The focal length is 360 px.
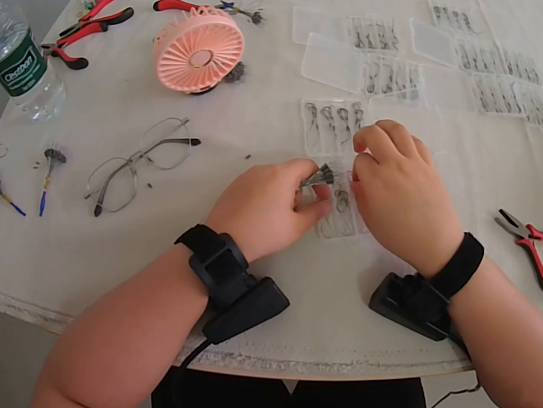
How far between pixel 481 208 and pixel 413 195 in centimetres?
13.7

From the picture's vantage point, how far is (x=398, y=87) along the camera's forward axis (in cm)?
37.4

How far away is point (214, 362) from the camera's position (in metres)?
0.276

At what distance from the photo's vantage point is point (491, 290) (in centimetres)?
21.7

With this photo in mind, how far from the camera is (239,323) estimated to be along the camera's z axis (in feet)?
0.874

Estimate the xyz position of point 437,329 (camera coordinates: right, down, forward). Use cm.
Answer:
(13.0, 10.6, 25.3)

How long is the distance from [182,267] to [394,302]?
16.2cm

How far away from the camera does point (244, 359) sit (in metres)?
0.277

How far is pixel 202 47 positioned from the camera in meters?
0.299

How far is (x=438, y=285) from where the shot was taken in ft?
0.772

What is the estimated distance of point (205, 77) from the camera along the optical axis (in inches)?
13.23

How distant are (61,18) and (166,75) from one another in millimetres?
324

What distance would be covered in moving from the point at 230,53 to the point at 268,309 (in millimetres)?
237

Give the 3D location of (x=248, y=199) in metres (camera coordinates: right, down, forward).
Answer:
(-0.017, -0.003, 0.257)

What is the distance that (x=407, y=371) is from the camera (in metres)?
0.268

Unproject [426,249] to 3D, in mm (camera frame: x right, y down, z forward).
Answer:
(112, 35, 240)
